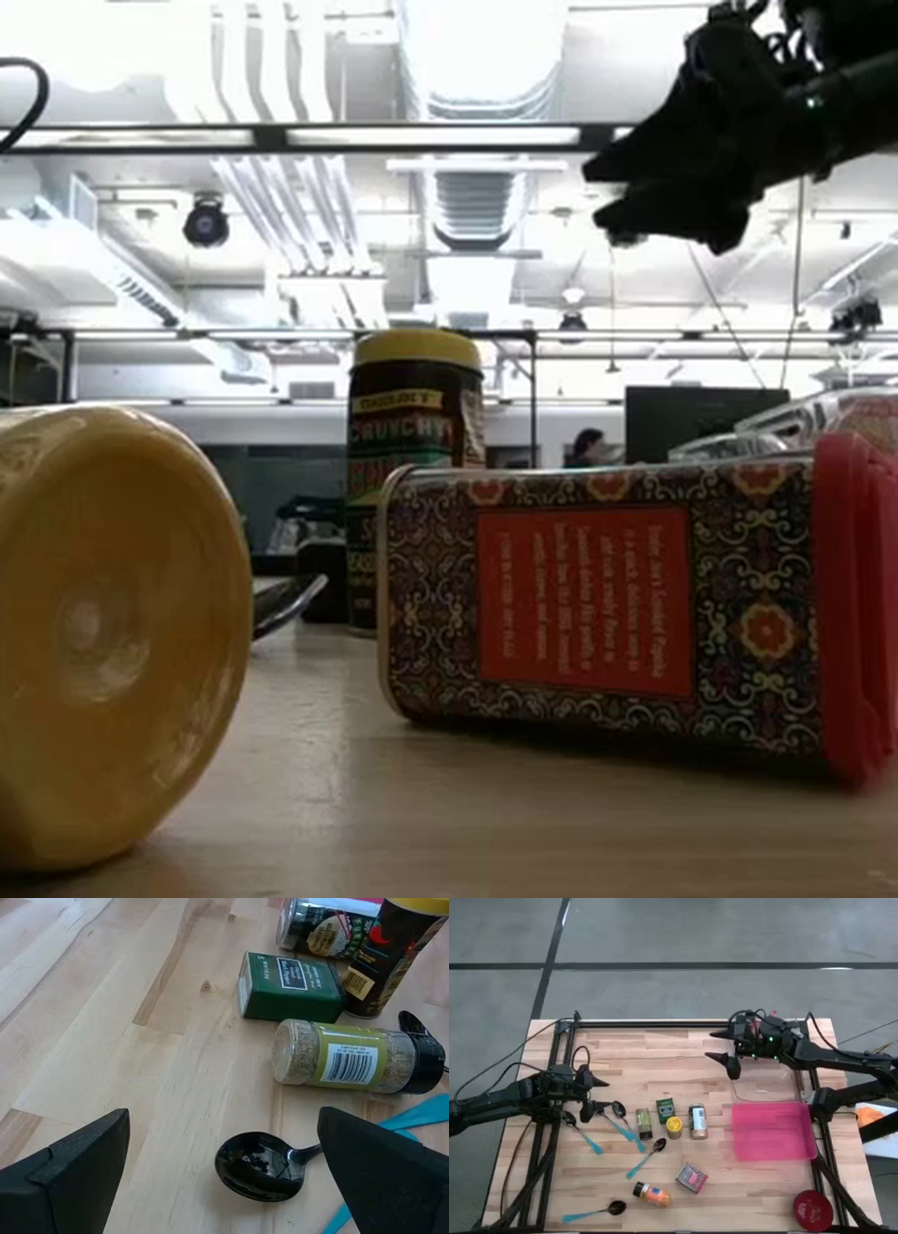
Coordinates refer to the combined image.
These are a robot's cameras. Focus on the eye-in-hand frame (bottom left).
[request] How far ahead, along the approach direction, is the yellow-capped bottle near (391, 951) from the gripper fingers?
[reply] 153 mm
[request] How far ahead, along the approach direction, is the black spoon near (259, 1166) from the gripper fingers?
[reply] 35 mm
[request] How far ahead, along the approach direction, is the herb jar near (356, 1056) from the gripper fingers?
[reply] 89 mm
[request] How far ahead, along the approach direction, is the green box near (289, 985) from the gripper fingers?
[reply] 158 mm
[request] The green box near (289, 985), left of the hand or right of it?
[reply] right
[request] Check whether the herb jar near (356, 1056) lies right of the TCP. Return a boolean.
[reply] true
